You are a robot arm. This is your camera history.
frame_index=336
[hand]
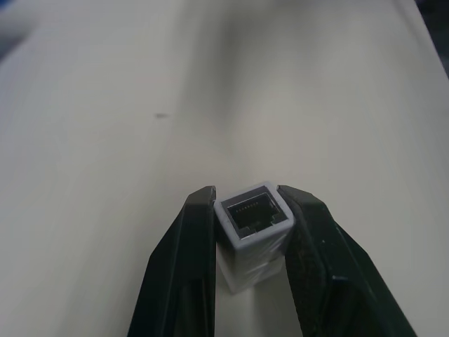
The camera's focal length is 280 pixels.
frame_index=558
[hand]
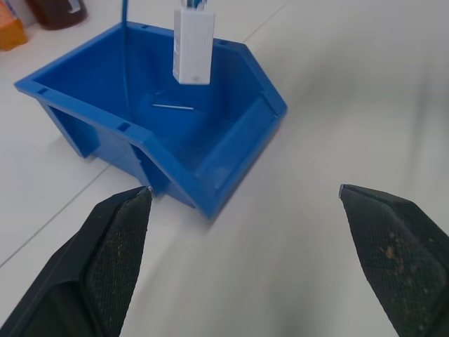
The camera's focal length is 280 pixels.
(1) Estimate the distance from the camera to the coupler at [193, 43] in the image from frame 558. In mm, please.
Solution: approximately 181 millimetres
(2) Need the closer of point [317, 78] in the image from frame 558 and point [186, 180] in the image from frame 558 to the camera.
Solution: point [186, 180] in the image from frame 558
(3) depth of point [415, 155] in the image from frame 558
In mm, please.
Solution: approximately 234 millimetres
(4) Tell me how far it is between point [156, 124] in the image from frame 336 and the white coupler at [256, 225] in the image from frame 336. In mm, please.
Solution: approximately 93 millimetres
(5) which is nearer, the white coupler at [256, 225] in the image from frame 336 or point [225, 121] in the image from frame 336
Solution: the white coupler at [256, 225] in the image from frame 336
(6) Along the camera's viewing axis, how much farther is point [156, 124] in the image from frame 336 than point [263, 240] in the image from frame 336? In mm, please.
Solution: approximately 74 millimetres
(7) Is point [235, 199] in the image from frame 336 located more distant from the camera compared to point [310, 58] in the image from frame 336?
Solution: no
